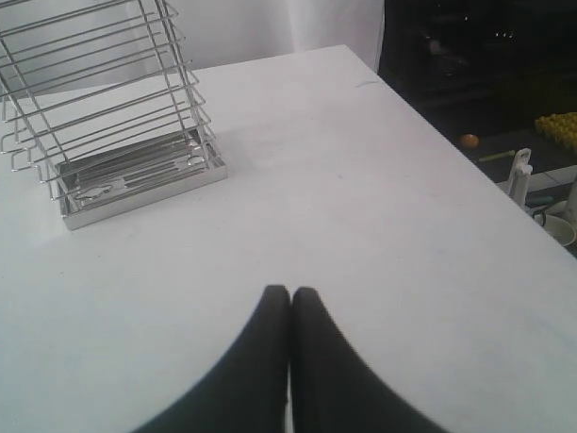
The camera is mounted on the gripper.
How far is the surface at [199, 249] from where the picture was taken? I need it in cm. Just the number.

38.1

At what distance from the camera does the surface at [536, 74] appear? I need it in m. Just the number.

2.297

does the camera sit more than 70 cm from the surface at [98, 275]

Nope.

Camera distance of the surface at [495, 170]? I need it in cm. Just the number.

175.9

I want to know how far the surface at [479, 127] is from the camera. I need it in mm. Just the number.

2003

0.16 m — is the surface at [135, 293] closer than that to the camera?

Nope.

